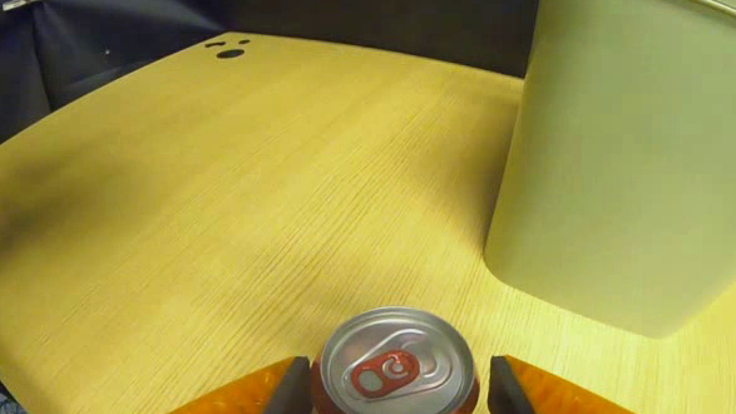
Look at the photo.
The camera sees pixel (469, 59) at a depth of 0.61 m.
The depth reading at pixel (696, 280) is 0.18 m.
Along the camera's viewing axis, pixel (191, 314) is 0.26 m out.
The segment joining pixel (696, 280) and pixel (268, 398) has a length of 0.25 m.
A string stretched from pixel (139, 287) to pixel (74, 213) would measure 0.15 m.
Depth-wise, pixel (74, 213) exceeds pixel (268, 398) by 0.22 m.
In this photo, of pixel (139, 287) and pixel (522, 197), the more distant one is pixel (139, 287).
